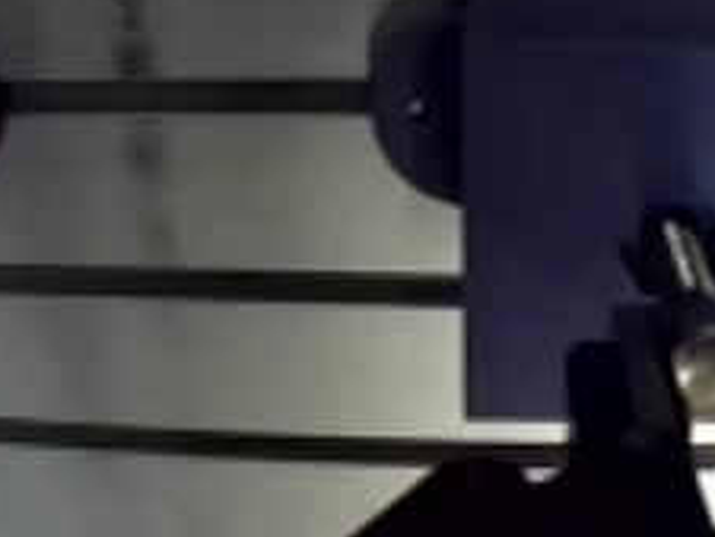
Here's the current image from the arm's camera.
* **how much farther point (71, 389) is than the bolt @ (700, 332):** 6 in
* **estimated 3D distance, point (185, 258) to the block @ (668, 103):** 6 in
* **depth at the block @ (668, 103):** 8 in
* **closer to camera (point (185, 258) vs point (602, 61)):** point (602, 61)
